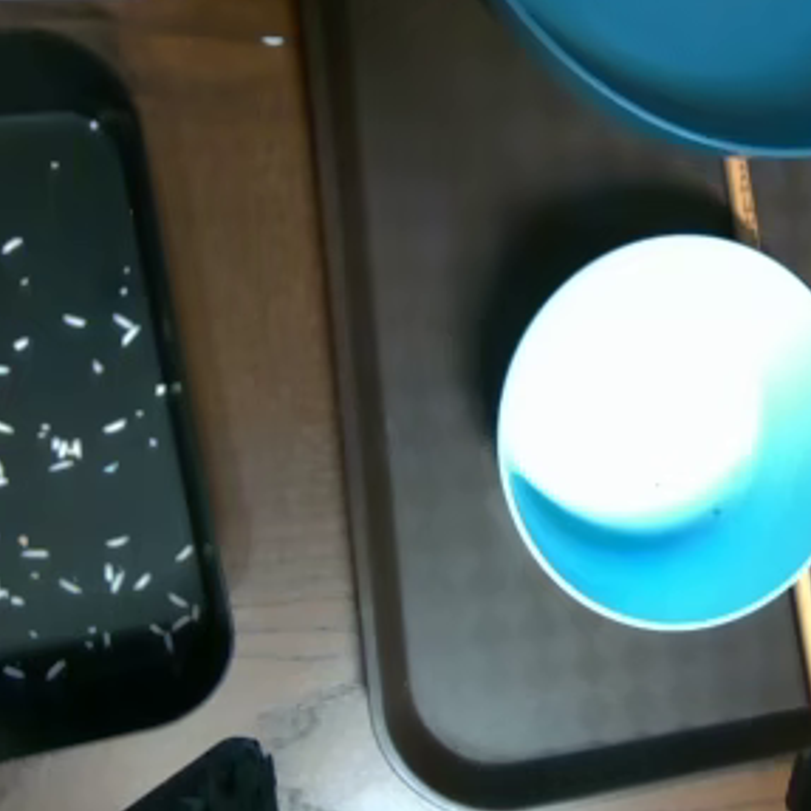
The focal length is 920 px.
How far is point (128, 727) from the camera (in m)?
0.277
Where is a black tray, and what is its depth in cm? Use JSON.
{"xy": [173, 569], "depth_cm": 28.7}
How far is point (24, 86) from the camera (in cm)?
26.4
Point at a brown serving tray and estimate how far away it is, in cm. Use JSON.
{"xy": [442, 721], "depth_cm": 31.5}
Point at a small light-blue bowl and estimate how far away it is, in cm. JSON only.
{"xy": [682, 422], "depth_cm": 32.6}
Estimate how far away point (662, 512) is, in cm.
32.7
